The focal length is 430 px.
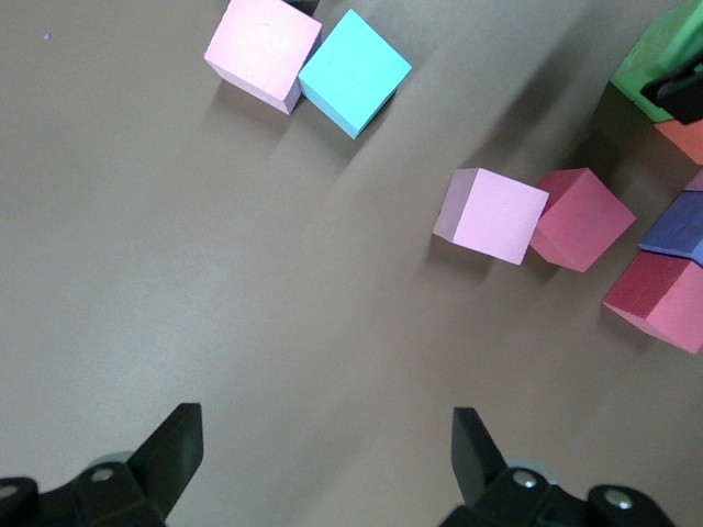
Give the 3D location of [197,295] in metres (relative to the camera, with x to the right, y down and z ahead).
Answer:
(-0.144, 0.025, 0.389)

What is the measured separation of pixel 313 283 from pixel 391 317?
0.262 ft

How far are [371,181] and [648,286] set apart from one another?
0.259 metres

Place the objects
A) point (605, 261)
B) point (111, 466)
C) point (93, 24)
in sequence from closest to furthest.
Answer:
1. point (111, 466)
2. point (93, 24)
3. point (605, 261)

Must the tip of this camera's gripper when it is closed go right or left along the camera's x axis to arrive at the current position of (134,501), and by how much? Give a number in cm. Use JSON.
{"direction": "left", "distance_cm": 3.9}

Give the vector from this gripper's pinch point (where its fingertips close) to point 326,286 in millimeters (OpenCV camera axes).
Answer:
(-15, -46, 229)

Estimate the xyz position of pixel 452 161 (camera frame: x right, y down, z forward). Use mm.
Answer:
(86, -95, 378)

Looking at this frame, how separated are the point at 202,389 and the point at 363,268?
193mm

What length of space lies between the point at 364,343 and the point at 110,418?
256 mm

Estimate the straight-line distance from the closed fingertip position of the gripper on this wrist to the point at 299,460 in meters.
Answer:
0.295

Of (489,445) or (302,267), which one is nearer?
(489,445)

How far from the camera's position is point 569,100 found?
37.3 centimetres

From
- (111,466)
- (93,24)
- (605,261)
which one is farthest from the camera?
(605,261)

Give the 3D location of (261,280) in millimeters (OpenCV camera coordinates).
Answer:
(-85, 11, 390)

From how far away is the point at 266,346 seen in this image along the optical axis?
40.1 centimetres

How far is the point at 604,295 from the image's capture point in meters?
0.407

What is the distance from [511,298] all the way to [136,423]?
14.96 inches

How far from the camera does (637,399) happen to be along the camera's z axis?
429 millimetres

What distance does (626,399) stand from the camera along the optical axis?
0.429 m

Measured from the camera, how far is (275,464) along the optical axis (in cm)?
42.4

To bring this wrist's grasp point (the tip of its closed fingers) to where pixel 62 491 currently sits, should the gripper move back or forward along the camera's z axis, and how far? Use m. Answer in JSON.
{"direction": "back", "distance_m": 0.057}

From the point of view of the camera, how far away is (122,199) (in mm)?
370

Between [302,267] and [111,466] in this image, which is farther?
[302,267]

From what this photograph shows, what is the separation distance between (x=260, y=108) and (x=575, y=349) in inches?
14.63

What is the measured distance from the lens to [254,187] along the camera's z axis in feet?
1.227

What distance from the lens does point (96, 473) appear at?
0.346 ft

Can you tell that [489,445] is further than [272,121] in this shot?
No
